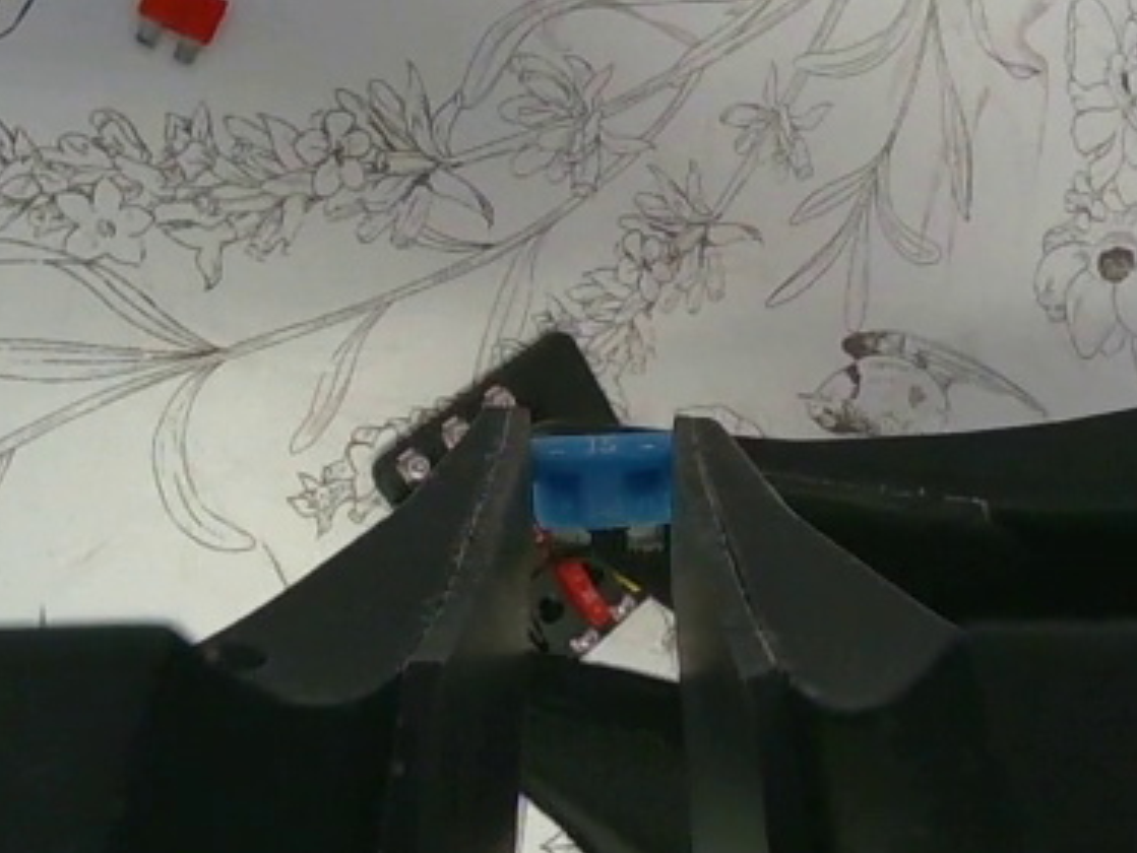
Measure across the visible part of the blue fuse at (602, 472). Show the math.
True span ≈ 1.2 cm
Opposite edges: (600, 433), (606, 524)
Span in pixels = √((606 - 600)² + (524 - 433)²) = 91 px
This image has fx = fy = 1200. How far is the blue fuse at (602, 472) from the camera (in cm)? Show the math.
Depth = focal length · true span / span in pixels = 1200 · 1.2 / 91 = 15.8 cm
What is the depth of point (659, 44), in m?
0.375
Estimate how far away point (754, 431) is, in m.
0.392
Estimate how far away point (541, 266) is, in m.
0.352
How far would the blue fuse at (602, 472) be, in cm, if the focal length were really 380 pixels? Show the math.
Depth = focal length · true span / span in pixels = 380 · 1.2 / 91 = 5.0 cm
